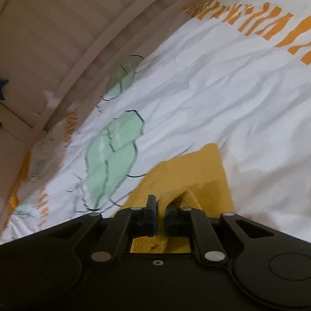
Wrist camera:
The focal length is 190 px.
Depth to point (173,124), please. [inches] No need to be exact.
11 inches.
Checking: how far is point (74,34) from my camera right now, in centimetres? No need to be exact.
84 centimetres.
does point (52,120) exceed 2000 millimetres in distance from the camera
No.
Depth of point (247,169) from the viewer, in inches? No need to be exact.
6 inches.
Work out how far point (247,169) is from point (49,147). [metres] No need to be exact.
1.03 metres.
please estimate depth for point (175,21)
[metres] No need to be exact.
0.64 metres.
